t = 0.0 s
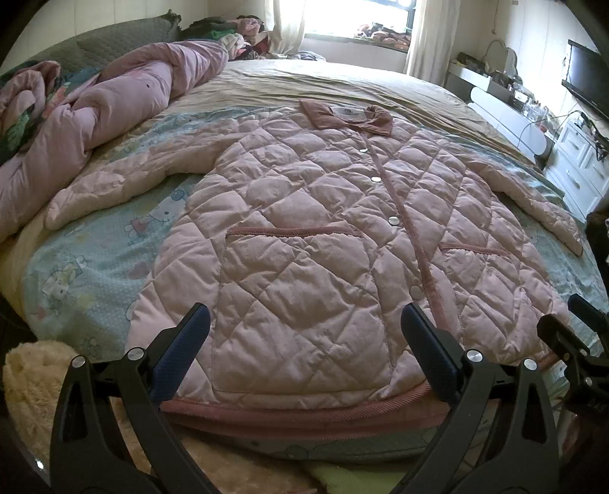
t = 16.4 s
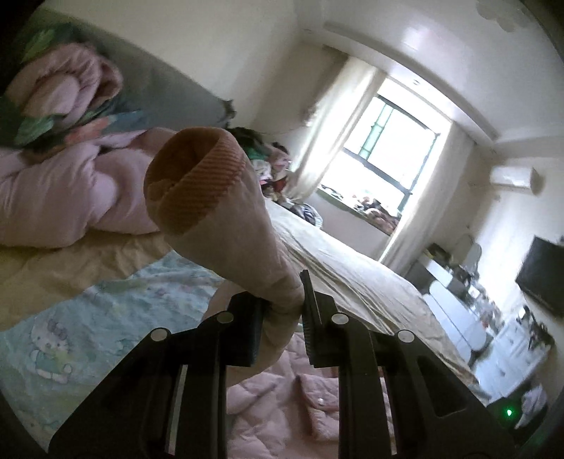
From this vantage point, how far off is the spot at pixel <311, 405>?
27.4 centimeters.
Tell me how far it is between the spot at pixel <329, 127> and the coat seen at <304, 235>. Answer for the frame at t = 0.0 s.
33.1 centimeters.
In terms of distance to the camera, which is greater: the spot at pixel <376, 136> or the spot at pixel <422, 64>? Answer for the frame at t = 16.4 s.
The spot at pixel <376, 136>.
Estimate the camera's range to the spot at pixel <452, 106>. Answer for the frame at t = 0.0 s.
86.5 centimeters.
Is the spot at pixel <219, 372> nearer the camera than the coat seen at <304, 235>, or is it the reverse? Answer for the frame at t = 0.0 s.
The spot at pixel <219, 372>.
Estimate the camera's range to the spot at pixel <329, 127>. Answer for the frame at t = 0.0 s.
46.4 centimeters.
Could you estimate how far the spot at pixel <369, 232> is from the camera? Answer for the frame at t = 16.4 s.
280.0 centimeters.
